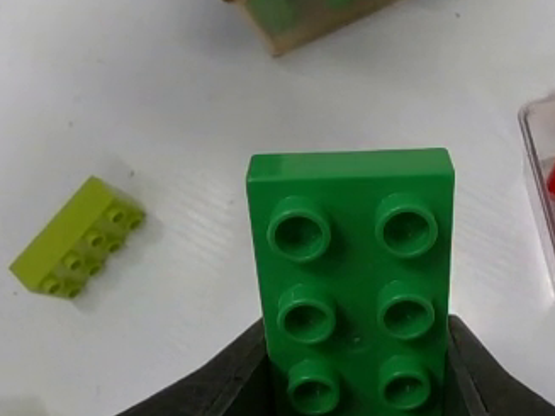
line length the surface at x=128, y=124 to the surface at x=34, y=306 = 11cm
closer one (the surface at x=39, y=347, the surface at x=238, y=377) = The surface at x=238, y=377
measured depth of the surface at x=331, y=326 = 11cm
